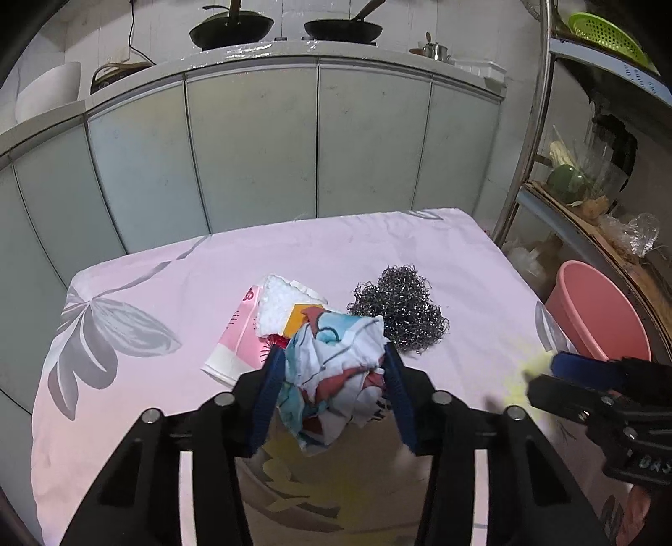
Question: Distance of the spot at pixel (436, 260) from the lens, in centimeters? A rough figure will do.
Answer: 25 cm

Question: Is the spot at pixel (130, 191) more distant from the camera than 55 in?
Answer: no

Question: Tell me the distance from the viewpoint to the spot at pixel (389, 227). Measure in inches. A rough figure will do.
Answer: 11 in

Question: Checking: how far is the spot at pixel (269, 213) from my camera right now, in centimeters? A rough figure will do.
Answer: 88 cm

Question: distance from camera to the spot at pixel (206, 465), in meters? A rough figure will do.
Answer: 0.05 m

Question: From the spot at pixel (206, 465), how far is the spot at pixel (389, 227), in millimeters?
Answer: 272 mm

